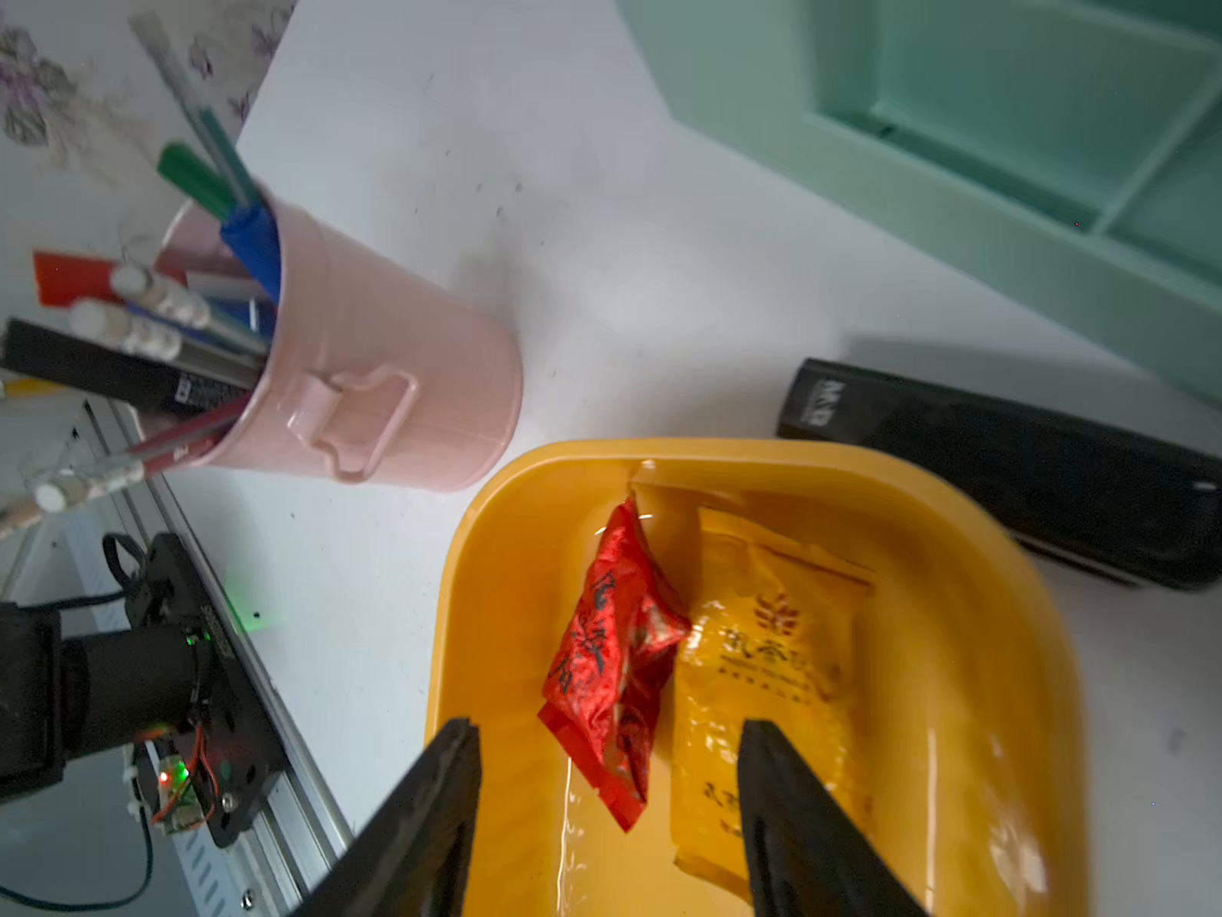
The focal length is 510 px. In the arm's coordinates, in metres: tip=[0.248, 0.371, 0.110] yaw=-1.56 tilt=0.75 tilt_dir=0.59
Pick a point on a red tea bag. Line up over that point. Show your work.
Red tea bag: pixel (615, 644)
Spot straight below the gripper: (698, 668)
Offset right in the picture ≈ -0.023 m
Offset up in the picture ≈ 0.005 m
Picture right, in the arm's axes = (cos(yaw), sin(yaw)) = (cos(-1.56), sin(-1.56)) = (0.011, -1.000)
Picture up, in the arm's axes = (-sin(yaw), cos(yaw)) = (1.000, 0.011)
Move = offset right · picture right + offset up · picture up = -0.023 · (0.011, -1.000) + 0.005 · (1.000, 0.011) = (0.005, 0.023) m
Target = tip + move = (0.248, 0.371) + (0.005, 0.023) = (0.253, 0.394) m
Length of the move = √(0.005² + 0.023²) = 0.024 m
Lined up already (within 0.02 m)? 0.024 ≥ 0.02, so no
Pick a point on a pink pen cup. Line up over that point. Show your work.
Pink pen cup: pixel (377, 381)
Spot straight below the gripper: (698, 668)
Offset right in the picture ≈ -0.094 m
Offset up in the picture ≈ 0.083 m
Picture right, in the arm's axes = (cos(yaw), sin(yaw)) = (cos(-1.56), sin(-1.56)) = (0.011, -1.000)
Picture up, in the arm's axes = (-sin(yaw), cos(yaw)) = (1.000, 0.011)
Move = offset right · picture right + offset up · picture up = -0.094 · (0.011, -1.000) + 0.083 · (1.000, 0.011) = (0.082, 0.095) m
Target = tip + move = (0.248, 0.371) + (0.082, 0.095) = (0.330, 0.466) m
Length of the move = √(0.082² + 0.095²) = 0.125 m
Lined up already (within 0.02 m)? 0.125 ≥ 0.02, so no
